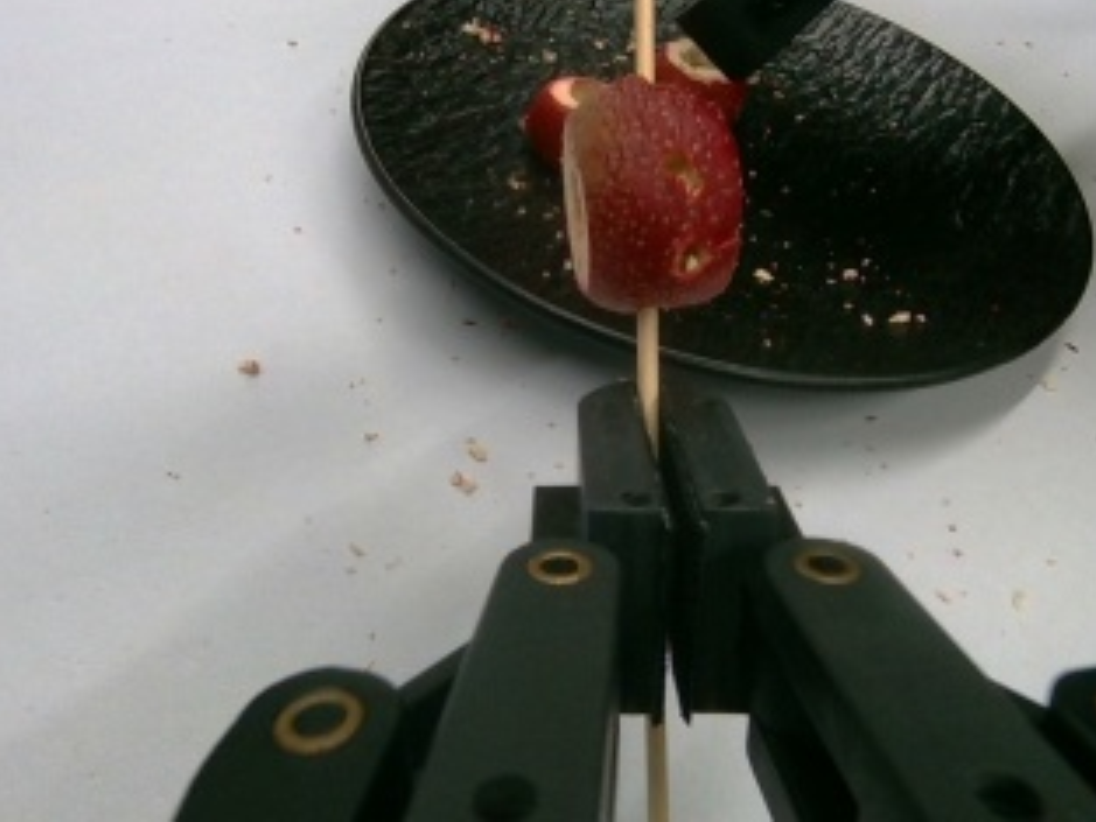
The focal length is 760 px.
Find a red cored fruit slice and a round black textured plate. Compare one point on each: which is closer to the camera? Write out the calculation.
Red cored fruit slice: pixel (653, 166), depth ~ 7.5 cm
Round black textured plate: pixel (915, 229), depth ~ 21.2 cm
Comparison: 7.5 < 21.2
Closer to the camera: red cored fruit slice
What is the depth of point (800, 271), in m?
0.20
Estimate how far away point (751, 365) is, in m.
0.15
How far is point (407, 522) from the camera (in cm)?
14.6
